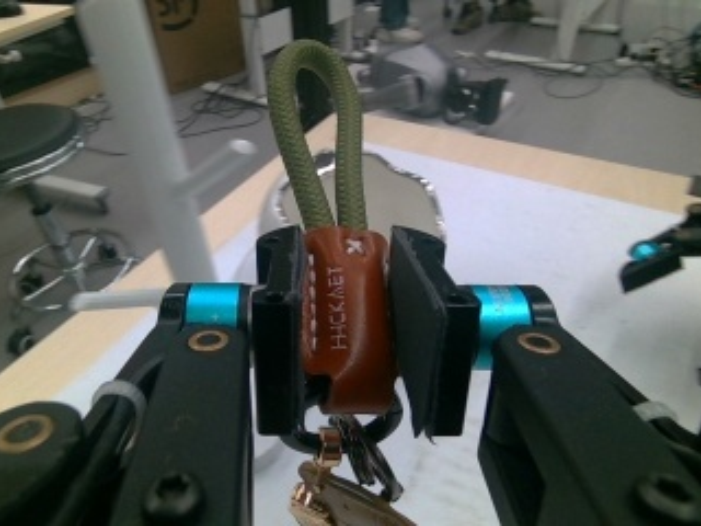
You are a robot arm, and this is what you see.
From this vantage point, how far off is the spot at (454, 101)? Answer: 206.9 centimetres
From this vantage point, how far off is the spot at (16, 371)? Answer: 33.7 centimetres
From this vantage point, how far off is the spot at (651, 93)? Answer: 252.4 centimetres
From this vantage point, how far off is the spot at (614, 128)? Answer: 221.1 centimetres
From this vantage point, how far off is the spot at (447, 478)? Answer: 28.7 centimetres
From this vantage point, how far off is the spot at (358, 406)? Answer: 8.9 centimetres
